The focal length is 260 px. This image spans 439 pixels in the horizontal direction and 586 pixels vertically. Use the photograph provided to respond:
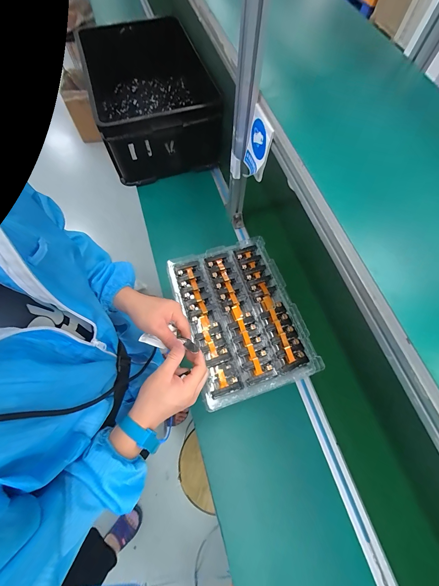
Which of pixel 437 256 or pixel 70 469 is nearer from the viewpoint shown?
pixel 70 469

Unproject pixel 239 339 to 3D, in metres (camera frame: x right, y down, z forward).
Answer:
(0.049, 0.110, 0.618)

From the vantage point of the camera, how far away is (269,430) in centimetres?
71.4

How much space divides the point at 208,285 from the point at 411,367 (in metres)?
0.450

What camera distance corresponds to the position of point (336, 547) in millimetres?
574

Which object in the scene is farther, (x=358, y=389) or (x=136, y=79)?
(x=136, y=79)

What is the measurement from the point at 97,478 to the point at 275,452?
1.637 feet

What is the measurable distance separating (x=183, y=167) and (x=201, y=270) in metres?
0.577

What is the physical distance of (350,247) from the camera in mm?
428

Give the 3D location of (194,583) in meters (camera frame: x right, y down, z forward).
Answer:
(-0.113, 1.286, 1.143)

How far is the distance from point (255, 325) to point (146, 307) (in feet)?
0.917

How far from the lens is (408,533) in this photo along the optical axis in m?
0.574

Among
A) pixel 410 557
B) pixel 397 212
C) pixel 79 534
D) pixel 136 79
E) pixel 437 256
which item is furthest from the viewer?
pixel 136 79

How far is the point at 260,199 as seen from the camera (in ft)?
3.156

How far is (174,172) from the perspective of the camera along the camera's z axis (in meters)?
1.030

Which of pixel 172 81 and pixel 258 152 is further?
pixel 172 81

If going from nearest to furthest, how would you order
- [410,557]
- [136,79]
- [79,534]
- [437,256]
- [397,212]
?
[79,534], [410,557], [437,256], [397,212], [136,79]

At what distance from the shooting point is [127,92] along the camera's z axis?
1.085m

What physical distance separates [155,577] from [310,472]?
3.457ft

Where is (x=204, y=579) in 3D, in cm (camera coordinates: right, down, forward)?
(-6.7, 128.1, 115.6)

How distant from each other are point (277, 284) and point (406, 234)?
52.4cm

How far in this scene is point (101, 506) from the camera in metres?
0.353

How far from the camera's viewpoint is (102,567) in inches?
42.27
